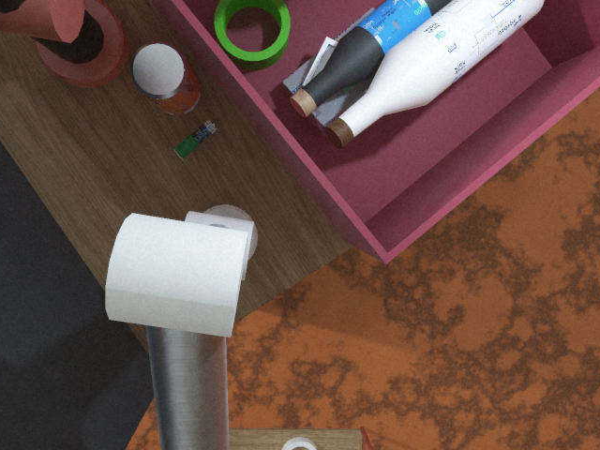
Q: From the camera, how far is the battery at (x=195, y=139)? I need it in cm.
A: 67.1 cm
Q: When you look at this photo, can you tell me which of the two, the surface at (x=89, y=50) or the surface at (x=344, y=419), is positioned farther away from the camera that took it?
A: the surface at (x=344, y=419)
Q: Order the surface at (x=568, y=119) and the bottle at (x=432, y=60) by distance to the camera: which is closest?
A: the bottle at (x=432, y=60)
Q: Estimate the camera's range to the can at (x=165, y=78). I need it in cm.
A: 56.3 cm
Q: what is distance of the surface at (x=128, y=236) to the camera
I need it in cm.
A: 28.4 cm
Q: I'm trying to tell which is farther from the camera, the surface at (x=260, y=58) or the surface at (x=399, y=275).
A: the surface at (x=399, y=275)
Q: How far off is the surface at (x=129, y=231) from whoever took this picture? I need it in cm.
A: 28.8 cm
